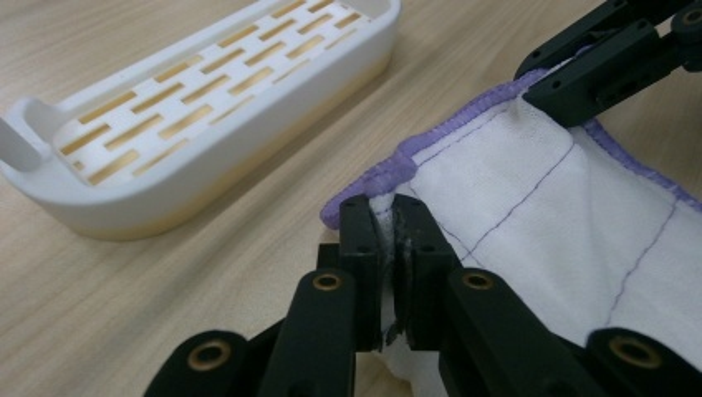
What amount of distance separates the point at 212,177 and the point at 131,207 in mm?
26

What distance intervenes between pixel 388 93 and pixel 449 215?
0.250 ft

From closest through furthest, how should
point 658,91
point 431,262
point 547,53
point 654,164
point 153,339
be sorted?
point 431,262
point 153,339
point 547,53
point 654,164
point 658,91

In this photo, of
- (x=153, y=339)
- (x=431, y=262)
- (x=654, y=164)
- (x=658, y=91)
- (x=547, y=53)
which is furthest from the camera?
(x=658, y=91)

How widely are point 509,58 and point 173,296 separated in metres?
0.19

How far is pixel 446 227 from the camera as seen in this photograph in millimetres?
112

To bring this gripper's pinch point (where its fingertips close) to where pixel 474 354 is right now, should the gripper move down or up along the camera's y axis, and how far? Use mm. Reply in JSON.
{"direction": "down", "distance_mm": 16}

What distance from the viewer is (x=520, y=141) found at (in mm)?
136

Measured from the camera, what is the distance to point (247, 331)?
0.355 feet

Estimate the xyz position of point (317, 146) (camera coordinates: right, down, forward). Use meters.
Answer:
(-0.014, -0.021, 0.147)

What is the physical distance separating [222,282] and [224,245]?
0.51 inches

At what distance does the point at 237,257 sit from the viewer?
0.12 m

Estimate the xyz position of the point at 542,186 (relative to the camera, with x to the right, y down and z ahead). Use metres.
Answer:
(0.065, -0.004, 0.122)

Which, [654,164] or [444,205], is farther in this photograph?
[654,164]

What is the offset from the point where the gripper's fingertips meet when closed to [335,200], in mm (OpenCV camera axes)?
(-15, -7, 0)

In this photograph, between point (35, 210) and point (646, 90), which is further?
point (646, 90)

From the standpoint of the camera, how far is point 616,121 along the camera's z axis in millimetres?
168

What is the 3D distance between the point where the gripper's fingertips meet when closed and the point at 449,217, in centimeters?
2.2

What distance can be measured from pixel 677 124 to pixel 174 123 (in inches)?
8.83

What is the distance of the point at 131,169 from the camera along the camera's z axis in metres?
0.12

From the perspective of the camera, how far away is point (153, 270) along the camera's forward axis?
0.380 feet

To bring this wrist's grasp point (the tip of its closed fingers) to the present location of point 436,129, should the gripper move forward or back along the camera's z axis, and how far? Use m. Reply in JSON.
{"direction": "forward", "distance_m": 0.030}

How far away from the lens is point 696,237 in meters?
0.11

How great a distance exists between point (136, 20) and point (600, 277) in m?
0.23

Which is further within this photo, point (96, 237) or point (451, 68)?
point (451, 68)

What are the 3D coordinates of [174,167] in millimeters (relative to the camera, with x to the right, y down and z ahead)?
(-53, -9, 108)

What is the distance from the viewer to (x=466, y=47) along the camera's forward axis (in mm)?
190
